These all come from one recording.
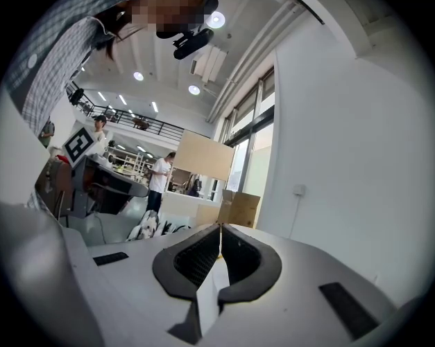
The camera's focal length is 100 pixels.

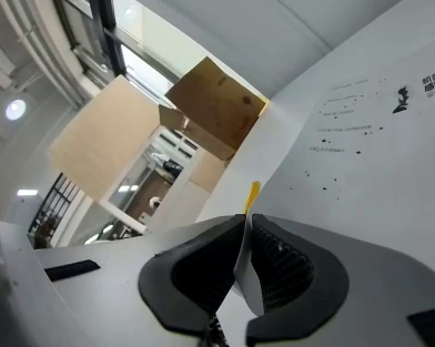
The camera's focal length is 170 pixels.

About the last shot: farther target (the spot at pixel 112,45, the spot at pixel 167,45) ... the spot at pixel 112,45
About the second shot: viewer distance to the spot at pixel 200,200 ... 1.55 m
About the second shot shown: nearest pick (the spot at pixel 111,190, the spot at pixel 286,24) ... the spot at pixel 286,24
